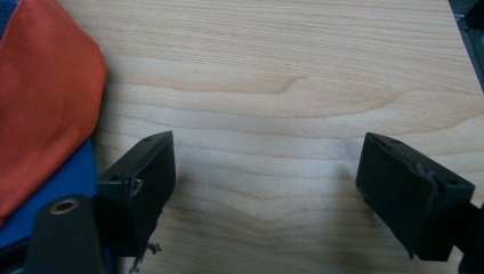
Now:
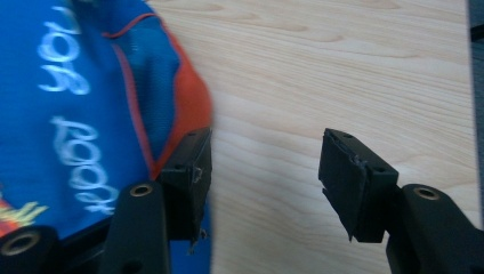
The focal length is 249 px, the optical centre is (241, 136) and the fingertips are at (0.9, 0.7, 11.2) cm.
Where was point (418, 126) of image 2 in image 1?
[398, 56]
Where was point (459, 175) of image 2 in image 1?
[464, 106]
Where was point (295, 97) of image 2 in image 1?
[232, 47]
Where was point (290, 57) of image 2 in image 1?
[220, 3]
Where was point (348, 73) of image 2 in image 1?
[298, 10]
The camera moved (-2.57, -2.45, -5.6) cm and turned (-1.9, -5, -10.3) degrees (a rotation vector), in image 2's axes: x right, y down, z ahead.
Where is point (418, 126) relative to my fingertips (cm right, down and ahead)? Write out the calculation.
Same point in image 1: (398, 56)
Lens distortion: small
Without the rotation = (398, 56) rotated by (1.9, 5, 10.3) degrees = (446, 75)
Shift in y = 75 - 126 = -51 px
Pixels from centre = 75 - 136 = -61 px
Depth = (focal length * move down - pixels from centre * move ahead) / shift = (249 * (-2.45) - (-61) * (-5.6)) / (-51) = (-610.05 - 341.6) / (-51) = -951.65 / (-51) = 18.7 cm
Right of the camera = (x - centre x) * depth / focal length = (418 - 241) * 18.7 / 249 = 13.3 cm
Down from the camera = (y - centre y) * depth / focal length = (126 - 136) * 18.7 / 249 = -0.8 cm
From the fingertips = (right, down, depth) - fingertips = (13.3, -0.8, 18.7) - (0.9, 0.7, 11.2) = (12.4, -1.5, 7.5) cm
Between the fingers? no
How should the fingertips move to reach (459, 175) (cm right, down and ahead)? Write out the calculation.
Same point in image 1: (464, 106)
Lens distortion: small
Without the rotation = (464, 106) rotated by (1.9, 5, 10.3) degrees = (510, 141)
Shift in x = 510 - 459 = 51 px
Pixels from centre = 510 - 241 = 269 px
Depth = (focal length * move right - pixels from centre * move ahead) / shift = (249 * (-2.57) - 269 * (-5.6)) / 51 = (-639.93 - (-1506.4)) / 51 = 866.47 / 51 = 17.0 cm
Right of the camera = (x - centre x) * depth / focal length = (459 - 241) * 17.0 / 249 = 14.9 cm
Down from the camera = (y - centre y) * depth / focal length = (175 - 136) * 17.0 / 249 = 2.7 cm
From the fingertips = (right, down, depth) - fingertips = (14.9, 2.7, 17.0) - (0.9, 0.7, 11.2) = (14.0, 2.0, 5.8) cm
Between the fingers? no
